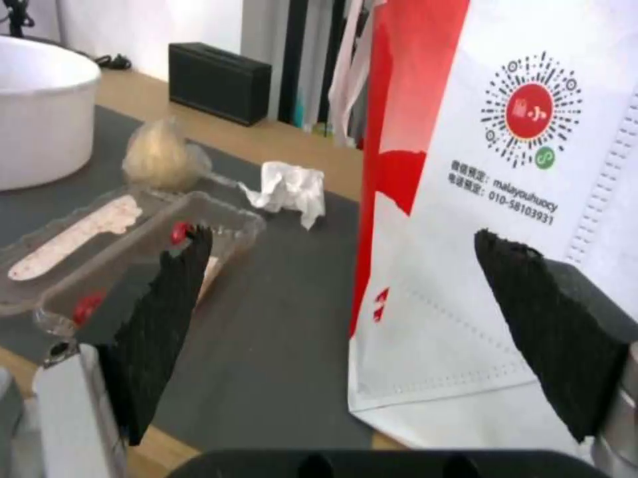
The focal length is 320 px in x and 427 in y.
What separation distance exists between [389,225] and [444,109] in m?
0.066

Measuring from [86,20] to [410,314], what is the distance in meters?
1.105

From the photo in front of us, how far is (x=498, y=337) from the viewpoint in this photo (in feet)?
0.647

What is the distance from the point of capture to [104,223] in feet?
1.120

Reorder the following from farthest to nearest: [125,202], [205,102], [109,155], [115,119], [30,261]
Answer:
[205,102]
[115,119]
[109,155]
[125,202]
[30,261]

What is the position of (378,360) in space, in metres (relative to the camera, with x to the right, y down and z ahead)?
(0.042, 0.067, 0.241)

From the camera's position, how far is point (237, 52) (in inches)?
31.85

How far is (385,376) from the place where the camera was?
24.1 cm

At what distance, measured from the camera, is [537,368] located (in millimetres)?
95

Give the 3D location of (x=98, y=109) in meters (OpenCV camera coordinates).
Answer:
(-0.420, -0.183, 0.607)

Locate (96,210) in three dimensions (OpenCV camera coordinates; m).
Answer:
(-0.250, -0.024, 0.359)

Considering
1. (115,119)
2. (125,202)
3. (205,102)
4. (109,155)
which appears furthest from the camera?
(205,102)

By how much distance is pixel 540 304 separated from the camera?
0.299 ft

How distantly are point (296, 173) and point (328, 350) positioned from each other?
237 mm

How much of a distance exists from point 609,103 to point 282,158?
1.734 ft

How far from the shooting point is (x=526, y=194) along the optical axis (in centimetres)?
17.8

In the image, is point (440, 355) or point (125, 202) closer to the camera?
point (440, 355)

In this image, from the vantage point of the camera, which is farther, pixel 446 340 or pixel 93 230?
pixel 93 230

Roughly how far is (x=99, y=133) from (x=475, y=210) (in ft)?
1.893

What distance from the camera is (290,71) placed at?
3.000 feet

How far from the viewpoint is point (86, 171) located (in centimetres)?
43.0

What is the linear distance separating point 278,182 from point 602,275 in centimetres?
32.5

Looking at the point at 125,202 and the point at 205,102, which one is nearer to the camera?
the point at 125,202
